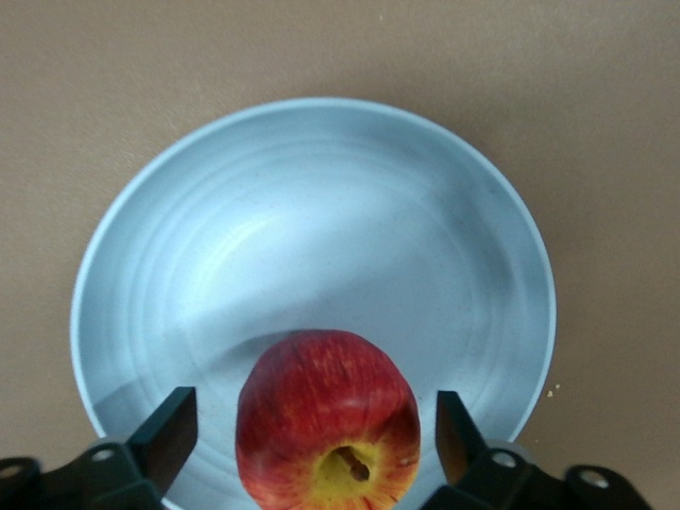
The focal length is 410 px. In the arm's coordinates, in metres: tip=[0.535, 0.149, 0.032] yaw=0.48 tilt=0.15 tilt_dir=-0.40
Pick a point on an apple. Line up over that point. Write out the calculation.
Apple: at (328, 420)
Spot straight below the gripper: (317, 415)
Offset right in the image ~ 0.003 m
Offset up in the image ~ 0.017 m
Image right, in the arm's axes = (cos(yaw), sin(yaw)) = (cos(0.48), sin(0.48)) = (0.887, 0.462)
Image up, in the arm's axes = (-sin(yaw), cos(yaw)) = (-0.462, 0.887)
Move = offset right * image right + offset up * image up = 0.003 * (0.887, 0.462) + 0.017 * (-0.462, 0.887) = (-0.005, 0.016) m
Goal = tip + move = (0.535, 0.149) + (-0.005, 0.016) = (0.530, 0.165) m
Distance to move = sqrt((-0.005)**2 + 0.016**2) = 0.017 m
Lined up before moving (within 0.02 m)? 0.017 < 0.02, so yes
